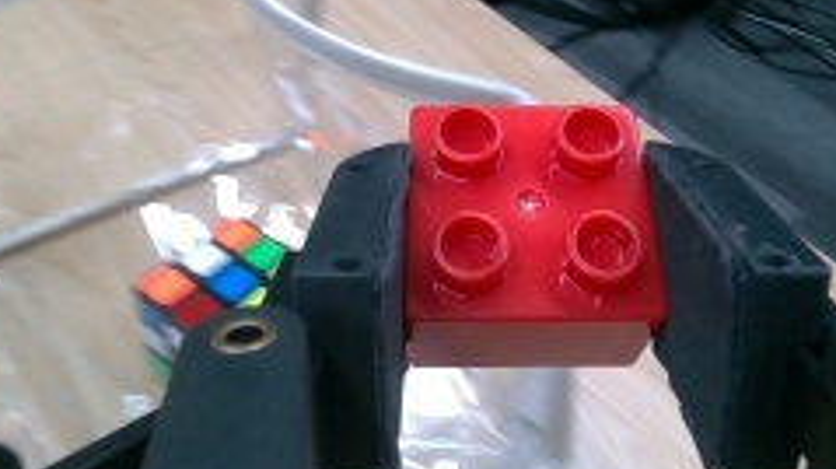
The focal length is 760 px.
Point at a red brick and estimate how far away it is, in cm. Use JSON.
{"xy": [529, 239], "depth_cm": 9.5}
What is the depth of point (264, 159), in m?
0.439
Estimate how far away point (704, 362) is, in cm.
7.9
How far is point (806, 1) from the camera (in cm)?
208.4
